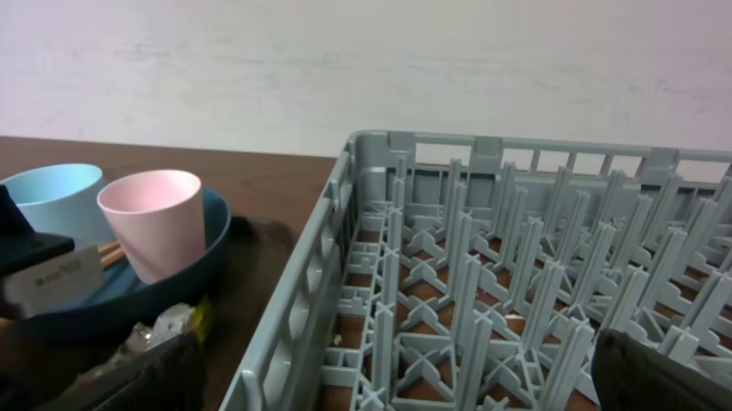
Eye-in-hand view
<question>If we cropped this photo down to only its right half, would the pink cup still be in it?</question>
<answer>no</answer>
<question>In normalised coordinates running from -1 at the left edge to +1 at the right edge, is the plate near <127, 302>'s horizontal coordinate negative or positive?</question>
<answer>negative</answer>
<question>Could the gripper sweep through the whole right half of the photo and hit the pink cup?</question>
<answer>no</answer>
